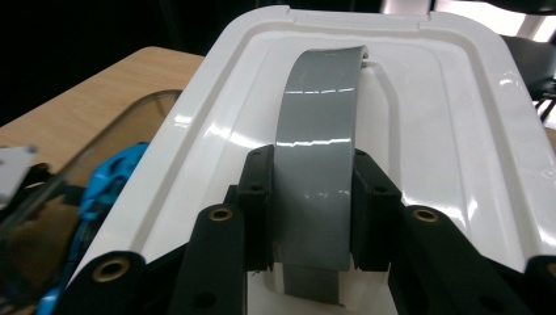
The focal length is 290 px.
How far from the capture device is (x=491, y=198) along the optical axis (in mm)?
109

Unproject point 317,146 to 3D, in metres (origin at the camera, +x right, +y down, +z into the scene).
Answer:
(0.013, -0.004, 0.093)

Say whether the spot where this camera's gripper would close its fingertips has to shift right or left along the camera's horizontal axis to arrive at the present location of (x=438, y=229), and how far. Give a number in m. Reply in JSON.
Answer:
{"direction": "right", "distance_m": 0.029}

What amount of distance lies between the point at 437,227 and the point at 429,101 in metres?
0.120

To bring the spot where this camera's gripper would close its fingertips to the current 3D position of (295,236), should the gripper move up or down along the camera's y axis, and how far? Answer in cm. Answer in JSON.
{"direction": "down", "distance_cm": 1.9}

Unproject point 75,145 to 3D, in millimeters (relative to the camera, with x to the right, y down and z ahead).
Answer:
(-304, -18, 426)

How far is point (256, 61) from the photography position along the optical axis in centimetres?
19.2

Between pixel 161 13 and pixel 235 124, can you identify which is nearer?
pixel 235 124

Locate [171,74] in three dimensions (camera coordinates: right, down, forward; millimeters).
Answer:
(-213, -166, 569)

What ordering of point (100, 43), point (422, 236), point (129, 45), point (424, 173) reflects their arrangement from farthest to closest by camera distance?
point (129, 45)
point (100, 43)
point (424, 173)
point (422, 236)

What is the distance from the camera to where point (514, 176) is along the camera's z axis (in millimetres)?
108

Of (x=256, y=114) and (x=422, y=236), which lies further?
(x=256, y=114)

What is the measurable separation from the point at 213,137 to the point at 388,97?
0.104m

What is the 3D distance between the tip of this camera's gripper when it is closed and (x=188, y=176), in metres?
0.051

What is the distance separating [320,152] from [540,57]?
3.929 ft

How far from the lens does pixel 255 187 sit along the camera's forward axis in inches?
3.06

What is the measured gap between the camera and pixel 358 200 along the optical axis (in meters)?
0.082

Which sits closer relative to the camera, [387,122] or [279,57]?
[387,122]

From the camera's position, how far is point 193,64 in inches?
23.29

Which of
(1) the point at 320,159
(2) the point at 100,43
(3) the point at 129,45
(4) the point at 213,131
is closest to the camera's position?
(1) the point at 320,159

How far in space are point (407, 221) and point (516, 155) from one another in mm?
79

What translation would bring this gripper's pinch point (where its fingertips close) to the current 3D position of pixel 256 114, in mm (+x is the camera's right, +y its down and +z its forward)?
(-21, -31, 49)

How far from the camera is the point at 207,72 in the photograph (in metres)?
0.179

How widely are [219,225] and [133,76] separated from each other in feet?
1.975

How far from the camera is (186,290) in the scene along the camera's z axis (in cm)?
4.9

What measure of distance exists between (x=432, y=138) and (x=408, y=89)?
0.041 meters

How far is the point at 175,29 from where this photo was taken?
1423mm
